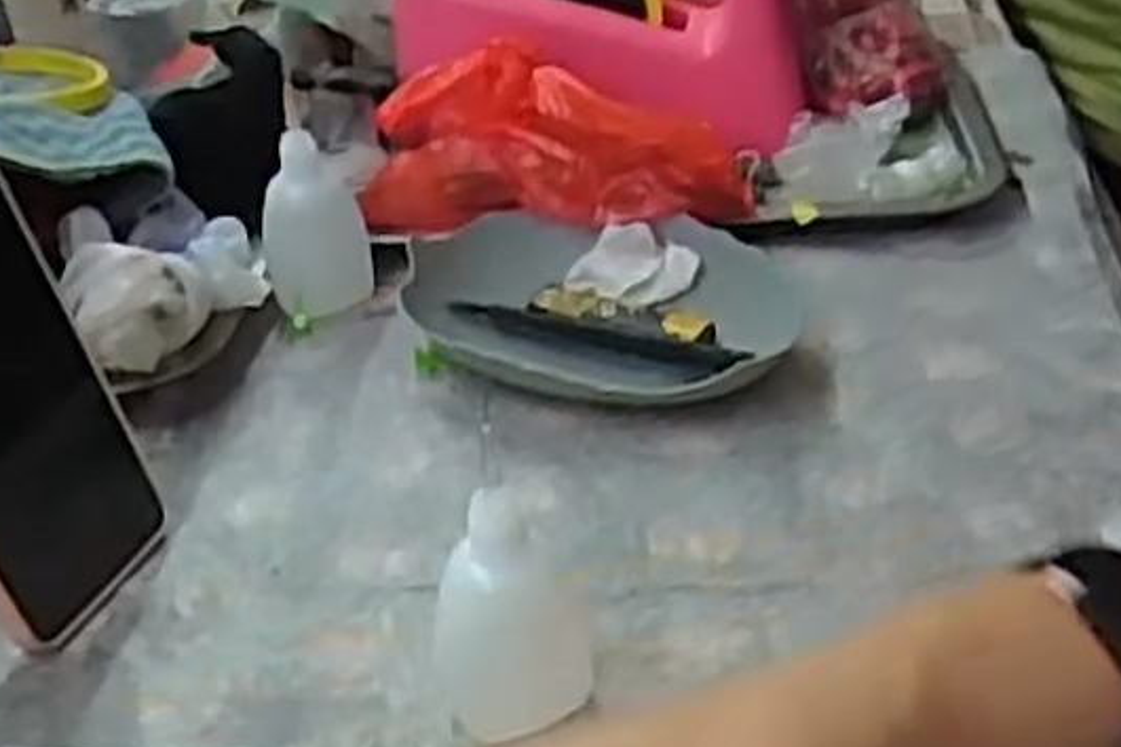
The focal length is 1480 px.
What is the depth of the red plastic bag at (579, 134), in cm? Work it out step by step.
Endpoints: (361, 196), (753, 179)
True size ≈ 17.1 cm
Size in the image = sqrt((753 - 361)^2 + (196 - 179)^2) = 392 px
Depth = focal length * true size / size in the image = 1480 * 17.1 / 392 = 64.6 cm
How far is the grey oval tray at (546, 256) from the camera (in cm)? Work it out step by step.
Endpoints: (401, 304), (804, 316)
True size ≈ 16.4 cm
Size in the image = sqrt((804 - 401)^2 + (316 - 304)^2) = 403 px
Depth = focal length * true size / size in the image = 1480 * 16.4 / 403 = 60.2 cm
